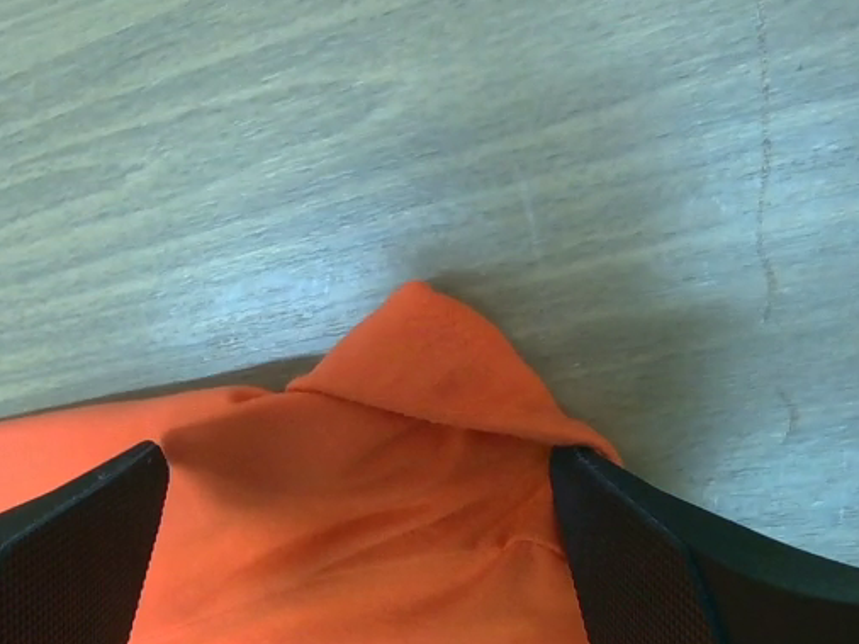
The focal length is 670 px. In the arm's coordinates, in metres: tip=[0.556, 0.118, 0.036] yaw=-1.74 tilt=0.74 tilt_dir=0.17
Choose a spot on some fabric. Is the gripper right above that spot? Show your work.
Fabric: at (360, 605)
Spot straight below the gripper: (358, 451)
Error right in the picture ≈ -0.002 m
Error up in the picture ≈ -0.041 m
Picture right, in the arm's axes = (cos(yaw), sin(yaw)) = (cos(-1.74), sin(-1.74)) = (-0.168, -0.986)
Picture up, in the arm's axes = (-sin(yaw), cos(yaw)) = (0.986, -0.168)
Move = error right × picture right + error up × picture up = -0.002 × (-0.168, -0.986) + (-0.041) × (0.986, -0.168) = (-0.040, 0.009) m
Target = tip + move = (0.556, 0.118) + (-0.040, 0.009) = (0.516, 0.127) m
Distance to move = √((-0.040)² + 0.009²) = 0.041 m
Lined up (within 0.02 m)? 0.041 ≥ 0.02, so no
